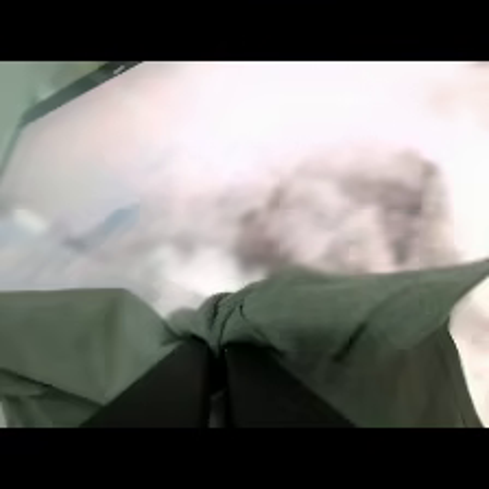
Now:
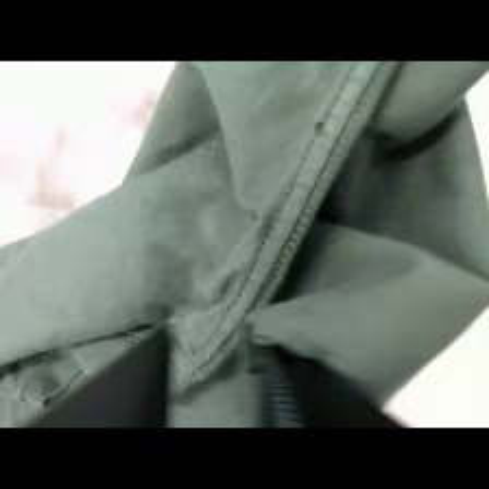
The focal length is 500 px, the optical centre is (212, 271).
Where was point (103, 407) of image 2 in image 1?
on the gripper
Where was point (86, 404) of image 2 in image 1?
on the gripper
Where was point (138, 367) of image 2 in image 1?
on the gripper
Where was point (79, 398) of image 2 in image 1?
on the gripper
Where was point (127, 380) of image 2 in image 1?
on the gripper
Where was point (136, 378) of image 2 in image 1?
on the gripper
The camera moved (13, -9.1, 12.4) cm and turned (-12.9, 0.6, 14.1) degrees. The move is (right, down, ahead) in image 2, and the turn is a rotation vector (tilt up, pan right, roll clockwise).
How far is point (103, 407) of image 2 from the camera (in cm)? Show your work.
Same point in image 1: it moves with the camera, so can't triangulate
Depth by eye ≈ 12.9 cm
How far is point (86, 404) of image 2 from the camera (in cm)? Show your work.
Same point in image 1: it moves with the camera, so can't triangulate
Depth by eye ≈ 12.9 cm
